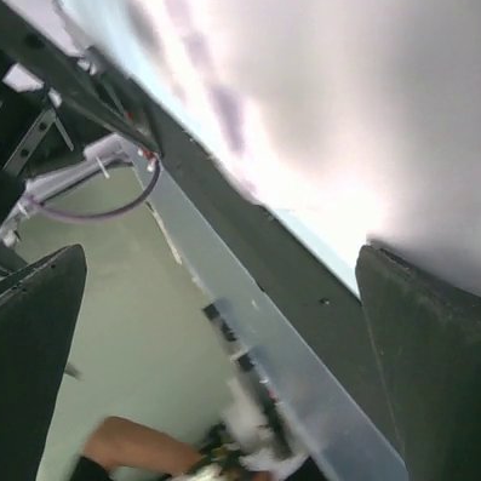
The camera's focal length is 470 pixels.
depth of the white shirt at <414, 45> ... 3.9 inches
